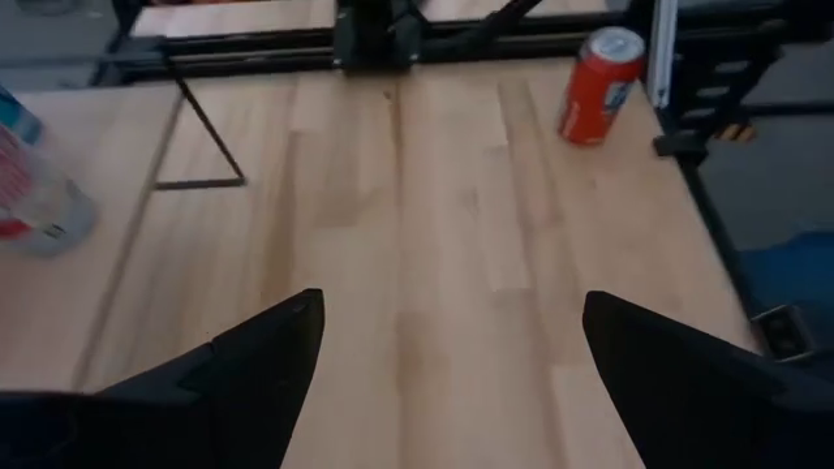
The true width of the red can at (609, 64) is 6.2 cm.
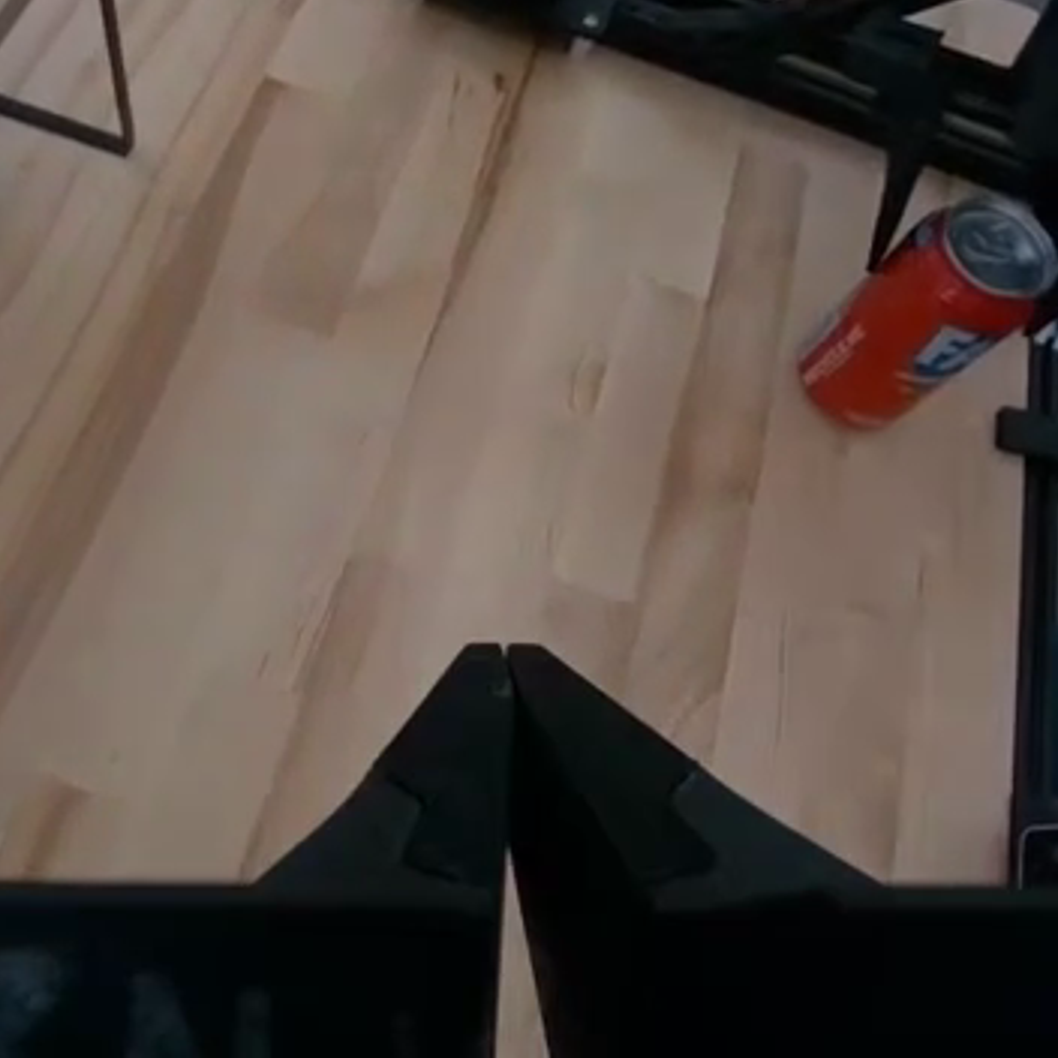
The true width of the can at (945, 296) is 6.0 cm.
